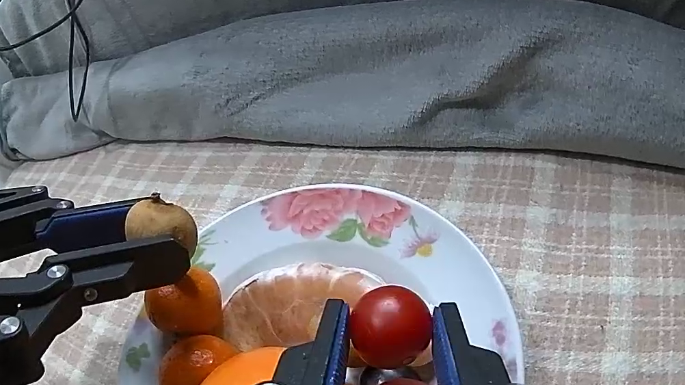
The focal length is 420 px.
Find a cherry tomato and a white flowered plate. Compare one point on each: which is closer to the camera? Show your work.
Cherry tomato: pixel (390, 327), depth ~ 11.3 cm
White flowered plate: pixel (470, 268), depth ~ 16.4 cm
Compare the depths: 11.3 < 16.4
Closer to the camera: cherry tomato
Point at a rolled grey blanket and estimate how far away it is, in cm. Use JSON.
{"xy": [450, 77], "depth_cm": 22.8}
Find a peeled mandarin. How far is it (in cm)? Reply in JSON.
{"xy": [293, 299], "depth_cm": 17.6}
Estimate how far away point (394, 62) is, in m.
0.240
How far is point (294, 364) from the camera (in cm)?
9.2
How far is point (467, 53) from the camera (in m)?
0.221
